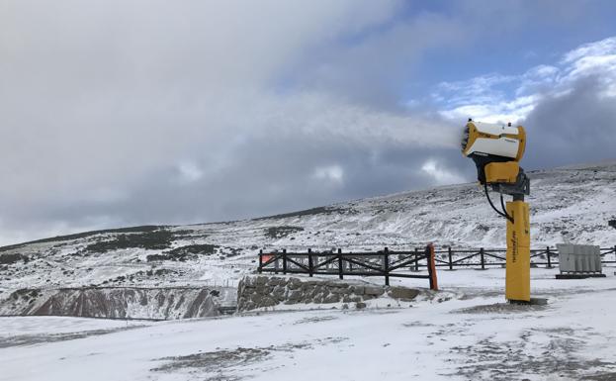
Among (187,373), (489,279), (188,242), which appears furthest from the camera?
(188,242)

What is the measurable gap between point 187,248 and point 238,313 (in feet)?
116

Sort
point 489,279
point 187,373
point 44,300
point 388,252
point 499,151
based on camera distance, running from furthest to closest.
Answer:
point 44,300 → point 489,279 → point 388,252 → point 499,151 → point 187,373

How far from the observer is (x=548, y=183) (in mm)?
74438

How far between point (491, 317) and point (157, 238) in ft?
190

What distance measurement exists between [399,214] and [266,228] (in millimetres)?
17977

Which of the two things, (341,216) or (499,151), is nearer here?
(499,151)

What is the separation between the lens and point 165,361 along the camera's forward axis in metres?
7.24

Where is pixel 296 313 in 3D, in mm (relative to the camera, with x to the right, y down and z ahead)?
(-315, 3258, 13602)

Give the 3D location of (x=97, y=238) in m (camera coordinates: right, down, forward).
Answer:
(-27.54, 6.34, 66.94)

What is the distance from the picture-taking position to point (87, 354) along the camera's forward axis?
8648 millimetres

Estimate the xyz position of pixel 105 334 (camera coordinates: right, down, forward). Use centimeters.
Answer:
(-463, 330, 1170)

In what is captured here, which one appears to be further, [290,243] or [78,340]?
[290,243]

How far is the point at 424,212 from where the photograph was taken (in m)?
64.6

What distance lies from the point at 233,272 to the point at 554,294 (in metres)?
23.4

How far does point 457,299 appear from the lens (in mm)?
13727

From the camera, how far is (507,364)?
551 centimetres

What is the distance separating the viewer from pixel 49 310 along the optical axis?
27125mm

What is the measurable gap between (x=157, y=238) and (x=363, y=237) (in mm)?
27211

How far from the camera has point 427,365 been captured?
18.8 feet

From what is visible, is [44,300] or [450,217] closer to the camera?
[44,300]

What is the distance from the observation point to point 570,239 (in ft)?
134

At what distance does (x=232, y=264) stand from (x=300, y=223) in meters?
33.8
